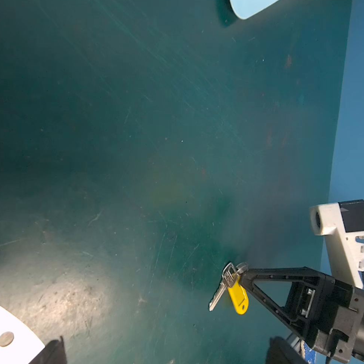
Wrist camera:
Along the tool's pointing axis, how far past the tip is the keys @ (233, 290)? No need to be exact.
15 cm
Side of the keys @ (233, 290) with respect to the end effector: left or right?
Right
